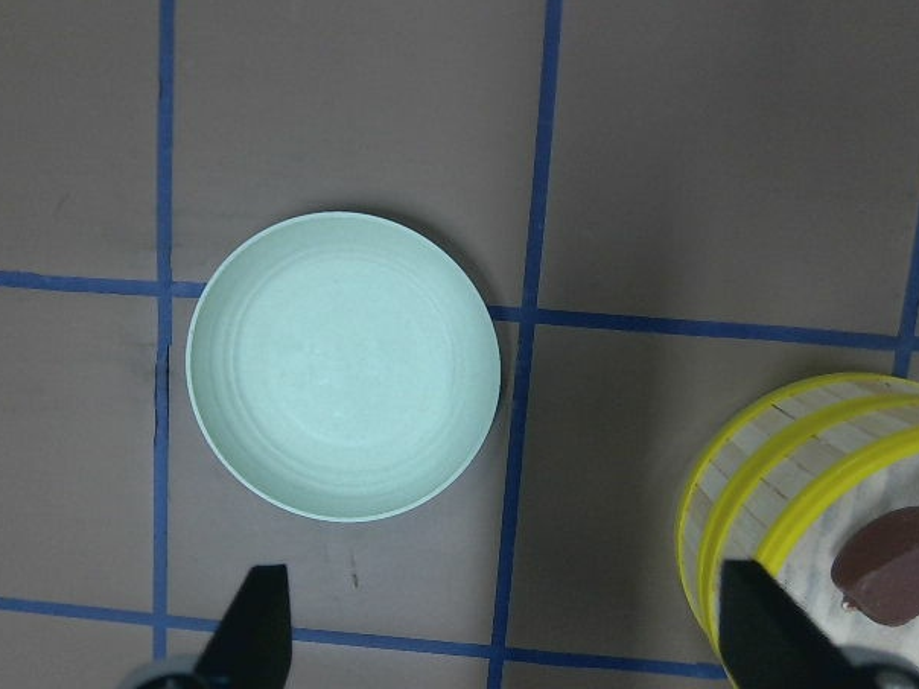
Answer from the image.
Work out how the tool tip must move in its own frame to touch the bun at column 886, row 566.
Shift 0.217 metres to the right, 0.089 metres down and 0.196 metres forward.
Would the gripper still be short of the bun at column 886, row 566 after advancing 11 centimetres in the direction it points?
Yes.
